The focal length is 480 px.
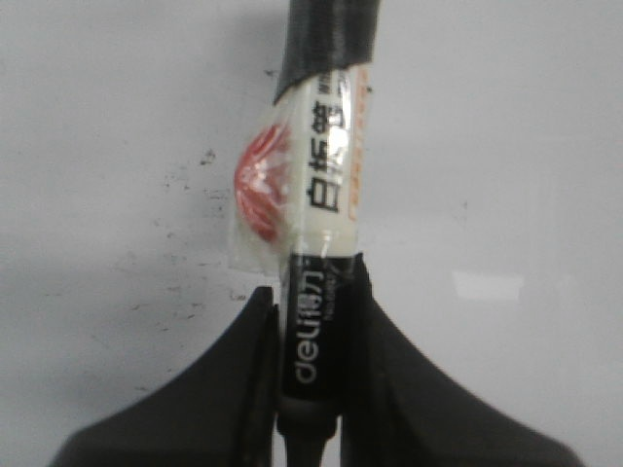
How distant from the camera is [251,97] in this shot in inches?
6.87

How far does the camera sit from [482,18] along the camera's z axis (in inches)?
6.30

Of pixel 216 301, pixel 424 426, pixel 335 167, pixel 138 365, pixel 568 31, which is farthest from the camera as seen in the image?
pixel 138 365

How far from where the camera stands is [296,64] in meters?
0.098

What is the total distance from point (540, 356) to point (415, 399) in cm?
19.4

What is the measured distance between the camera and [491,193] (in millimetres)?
191

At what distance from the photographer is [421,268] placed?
20.9 cm

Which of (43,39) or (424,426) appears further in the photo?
(43,39)

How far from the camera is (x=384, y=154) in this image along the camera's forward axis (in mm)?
184

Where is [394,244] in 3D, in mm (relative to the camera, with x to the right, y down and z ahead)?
(35, 14, 204)

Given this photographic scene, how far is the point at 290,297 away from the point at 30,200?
5.89 inches

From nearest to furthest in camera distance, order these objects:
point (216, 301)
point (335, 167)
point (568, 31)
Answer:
point (335, 167) → point (568, 31) → point (216, 301)

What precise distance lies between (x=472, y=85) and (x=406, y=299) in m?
0.098

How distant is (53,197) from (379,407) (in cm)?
17.4

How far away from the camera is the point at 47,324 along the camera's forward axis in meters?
0.231

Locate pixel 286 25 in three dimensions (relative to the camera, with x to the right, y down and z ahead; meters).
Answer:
(-0.009, -0.063, 0.163)

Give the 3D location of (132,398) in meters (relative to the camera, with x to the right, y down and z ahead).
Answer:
(-0.095, 0.099, 0.255)

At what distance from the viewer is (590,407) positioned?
250 millimetres

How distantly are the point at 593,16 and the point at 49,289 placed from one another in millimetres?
243

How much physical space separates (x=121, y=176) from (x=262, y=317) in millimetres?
118

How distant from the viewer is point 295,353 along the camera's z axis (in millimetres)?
99

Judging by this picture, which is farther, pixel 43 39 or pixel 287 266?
pixel 43 39

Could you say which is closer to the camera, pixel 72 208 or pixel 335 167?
pixel 335 167
